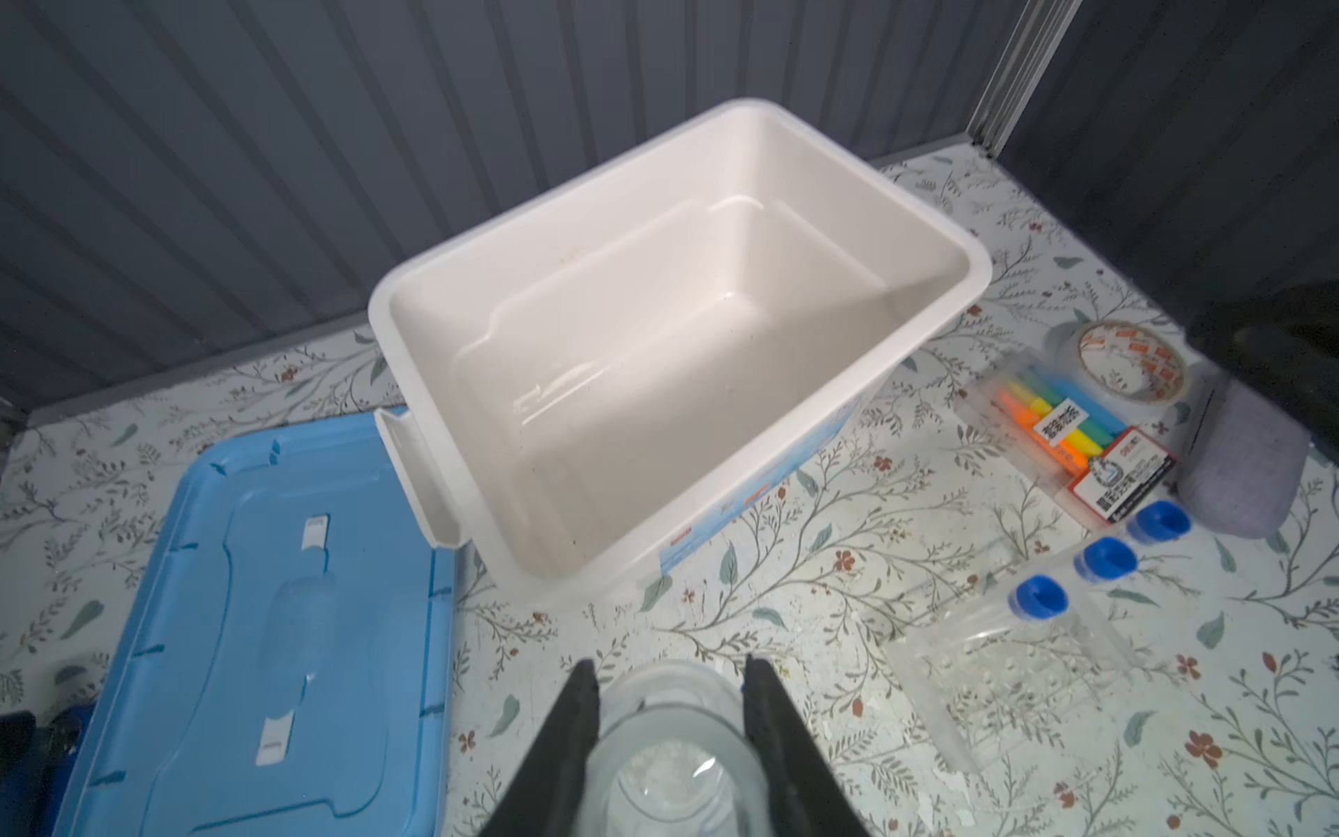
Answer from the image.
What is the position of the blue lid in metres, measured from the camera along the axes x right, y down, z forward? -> (-0.336, 0.144, 0.366)
